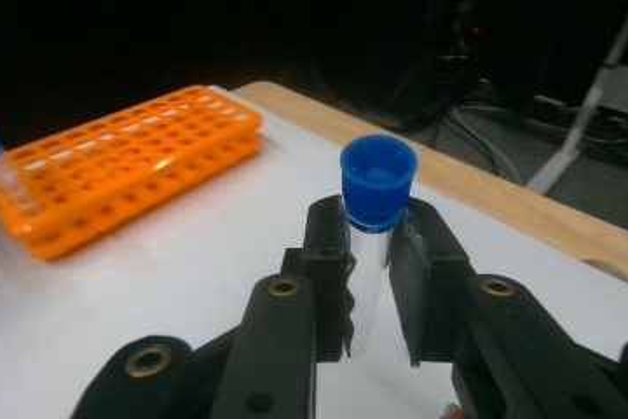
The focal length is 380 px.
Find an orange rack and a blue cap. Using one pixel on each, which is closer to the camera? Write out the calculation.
Orange rack: at (103, 170), depth ≈ 33.1 cm
Blue cap: at (379, 157), depth ≈ 8.0 cm
Compare the depths: 8.0 < 33.1
Closer: blue cap
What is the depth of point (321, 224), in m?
0.09
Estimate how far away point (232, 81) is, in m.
1.43
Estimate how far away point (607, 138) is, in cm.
164.4
